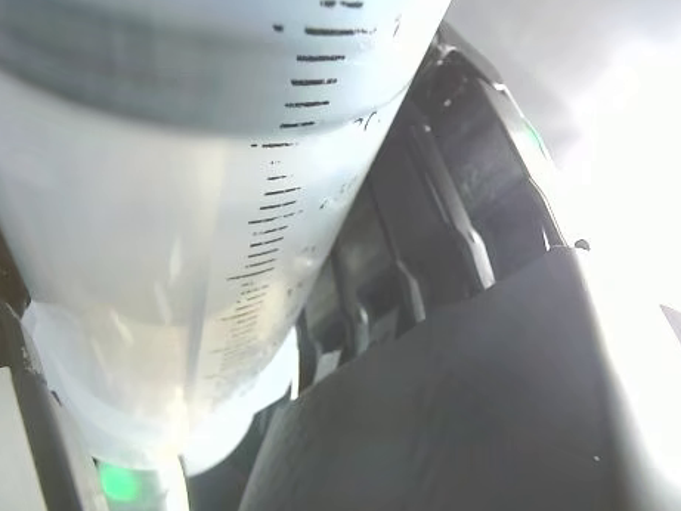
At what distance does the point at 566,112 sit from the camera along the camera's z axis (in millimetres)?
377

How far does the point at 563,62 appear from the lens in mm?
352

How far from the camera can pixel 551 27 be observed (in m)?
0.338

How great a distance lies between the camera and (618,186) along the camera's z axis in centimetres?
41.2

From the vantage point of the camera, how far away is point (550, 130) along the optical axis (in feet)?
1.287
